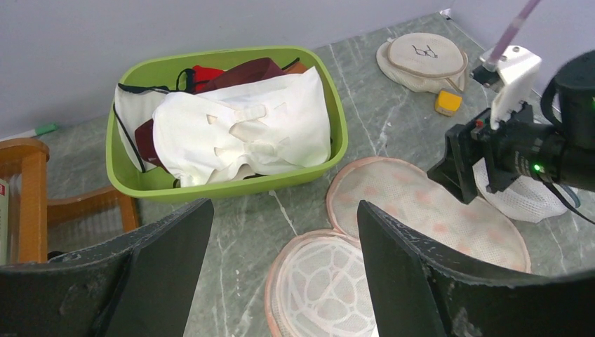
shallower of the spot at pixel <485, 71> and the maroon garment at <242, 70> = spot at pixel <485, 71>
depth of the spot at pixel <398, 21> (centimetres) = 75
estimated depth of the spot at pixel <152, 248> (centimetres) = 9
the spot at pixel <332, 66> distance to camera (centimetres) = 66
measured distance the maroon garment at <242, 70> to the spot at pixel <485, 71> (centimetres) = 32
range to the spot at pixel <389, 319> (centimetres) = 10
